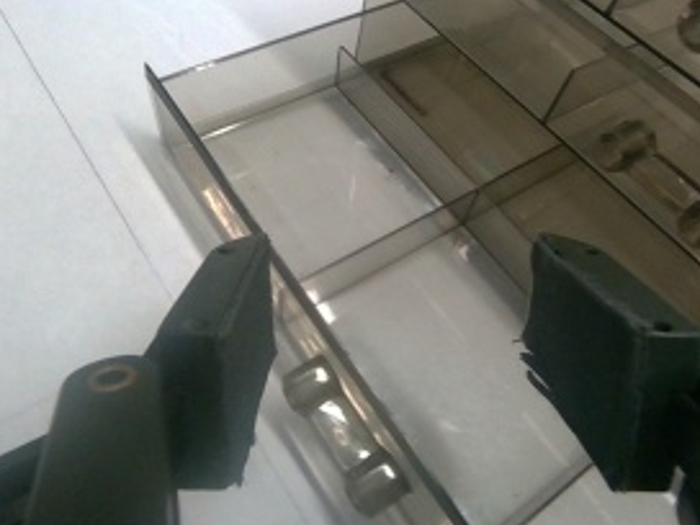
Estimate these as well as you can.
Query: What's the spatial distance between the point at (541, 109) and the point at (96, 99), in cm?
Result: Roughly 14.6cm.
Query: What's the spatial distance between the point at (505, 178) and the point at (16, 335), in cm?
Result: Roughly 14.5cm.
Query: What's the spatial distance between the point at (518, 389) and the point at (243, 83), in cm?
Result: Roughly 13.9cm.
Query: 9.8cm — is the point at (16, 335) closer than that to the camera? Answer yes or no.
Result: No.
